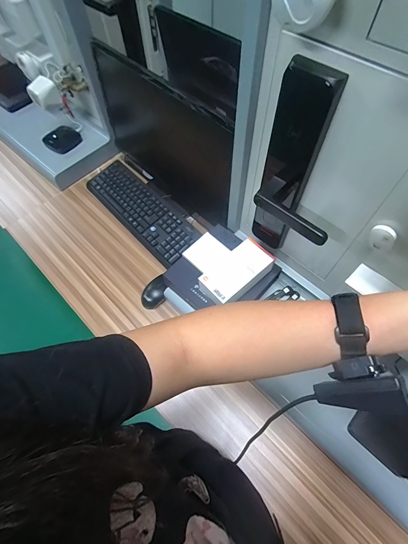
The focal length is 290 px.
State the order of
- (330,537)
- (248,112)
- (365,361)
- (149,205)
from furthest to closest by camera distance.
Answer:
(149,205) → (330,537) → (248,112) → (365,361)

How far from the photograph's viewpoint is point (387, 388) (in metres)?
0.23

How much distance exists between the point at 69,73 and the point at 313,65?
0.85 metres

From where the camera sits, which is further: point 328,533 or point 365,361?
point 328,533

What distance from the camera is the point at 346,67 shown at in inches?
13.61

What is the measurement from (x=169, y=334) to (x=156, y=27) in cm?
104.6

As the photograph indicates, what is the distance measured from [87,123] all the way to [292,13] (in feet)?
3.07

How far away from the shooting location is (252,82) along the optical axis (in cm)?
43.6

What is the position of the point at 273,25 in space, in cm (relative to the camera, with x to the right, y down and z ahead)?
(9.0, -31.8, 37.1)

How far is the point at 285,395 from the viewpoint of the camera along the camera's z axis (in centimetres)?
64.3

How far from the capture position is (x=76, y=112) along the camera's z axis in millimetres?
1033

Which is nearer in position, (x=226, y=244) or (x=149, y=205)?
(x=226, y=244)

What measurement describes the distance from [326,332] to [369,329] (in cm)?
3.7

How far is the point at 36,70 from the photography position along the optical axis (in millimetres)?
940

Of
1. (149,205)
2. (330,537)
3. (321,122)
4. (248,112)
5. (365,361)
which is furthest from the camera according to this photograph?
(149,205)

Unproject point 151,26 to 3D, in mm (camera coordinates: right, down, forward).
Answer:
(-165, -770, 901)

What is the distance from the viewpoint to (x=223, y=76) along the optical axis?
81.9cm

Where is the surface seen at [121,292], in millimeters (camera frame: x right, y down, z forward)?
(-272, 68, 950)

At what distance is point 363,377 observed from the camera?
0.24 meters

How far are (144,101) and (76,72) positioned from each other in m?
0.21

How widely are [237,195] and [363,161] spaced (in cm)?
28.0

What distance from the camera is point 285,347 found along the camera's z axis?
26.5 cm

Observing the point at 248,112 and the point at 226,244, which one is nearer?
the point at 248,112
